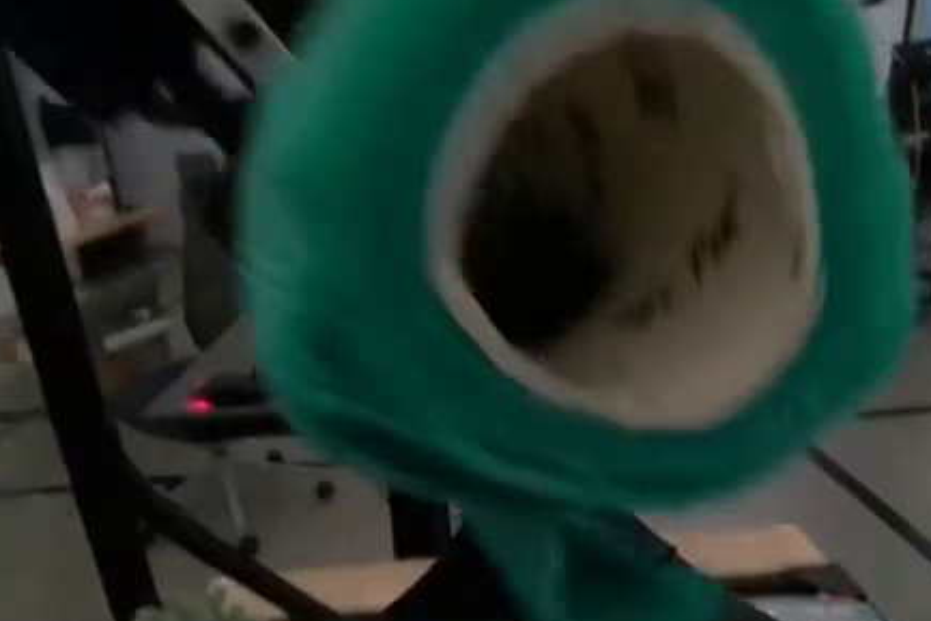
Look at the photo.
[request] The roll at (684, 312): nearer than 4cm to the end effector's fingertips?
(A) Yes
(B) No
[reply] B
